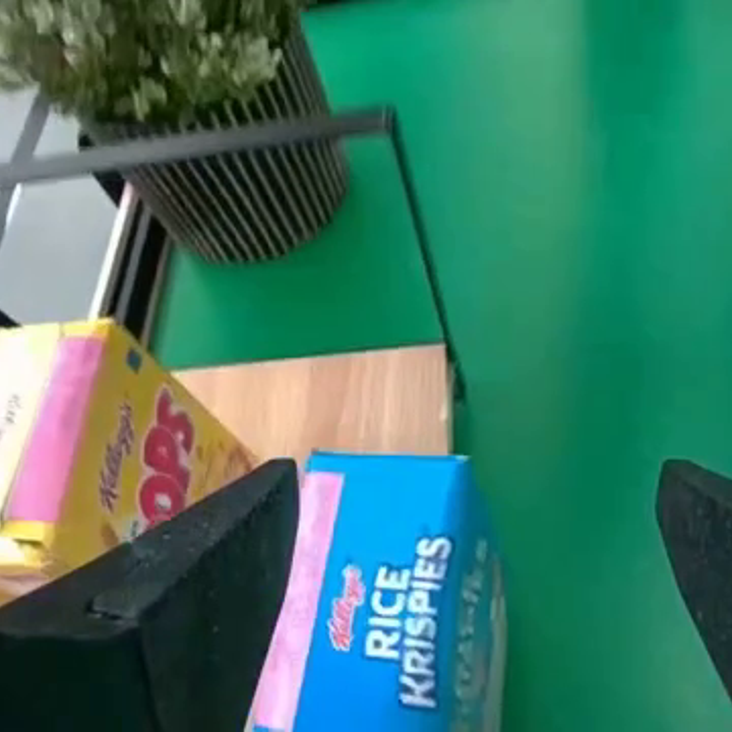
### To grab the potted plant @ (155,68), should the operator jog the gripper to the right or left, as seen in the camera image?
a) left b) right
a) left

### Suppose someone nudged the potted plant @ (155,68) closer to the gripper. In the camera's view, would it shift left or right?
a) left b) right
b) right

